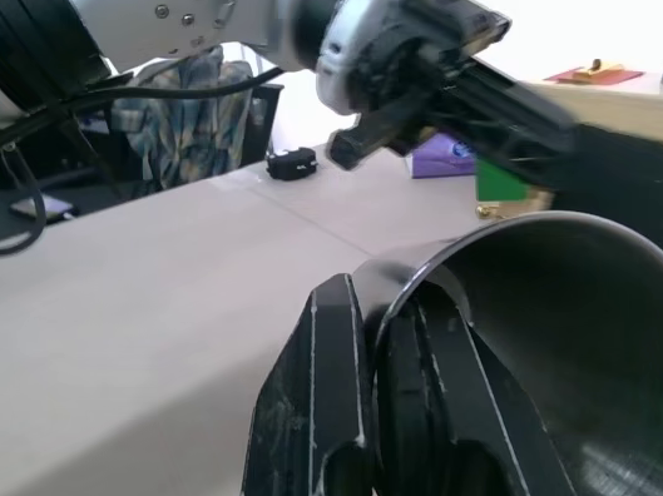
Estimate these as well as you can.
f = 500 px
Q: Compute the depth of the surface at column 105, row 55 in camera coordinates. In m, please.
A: Approx. 0.19 metres
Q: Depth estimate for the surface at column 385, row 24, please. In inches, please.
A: Approx. 7 inches
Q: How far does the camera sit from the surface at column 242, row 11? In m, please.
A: Approx. 0.20 metres
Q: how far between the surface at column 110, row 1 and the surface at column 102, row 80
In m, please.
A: Approx. 0.04 metres
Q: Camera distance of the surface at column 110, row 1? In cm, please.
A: Approx. 17 centimetres
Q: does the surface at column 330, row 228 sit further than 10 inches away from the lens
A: Yep
